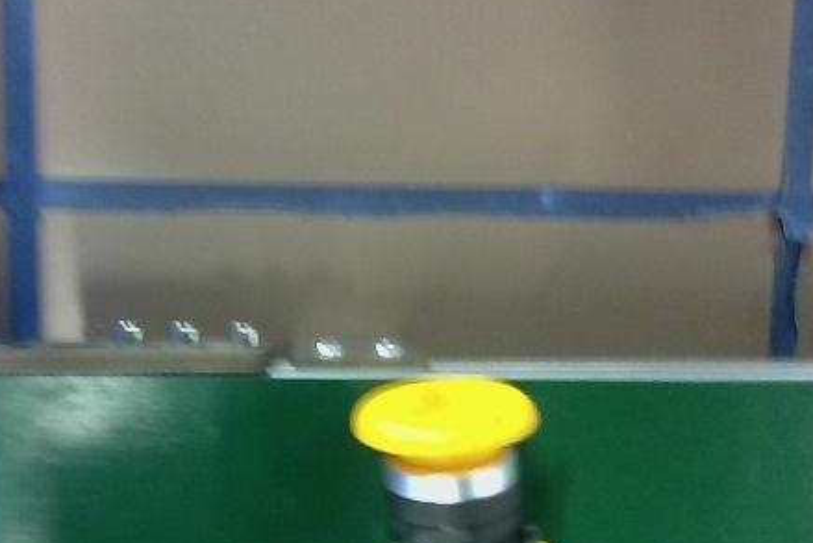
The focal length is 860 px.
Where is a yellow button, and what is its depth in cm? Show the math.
Pixel: (434, 423)
Edge pixels: (350, 424), (537, 424)
Size in the image = 537 - 350 = 187 px
Actual size ≈ 4.4 cm
Depth = focal length · actual size / size in the image = 860 · 4.4 / 187 = 20.2 cm
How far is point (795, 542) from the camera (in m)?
0.21
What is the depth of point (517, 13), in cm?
26.9
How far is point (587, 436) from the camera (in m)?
0.21
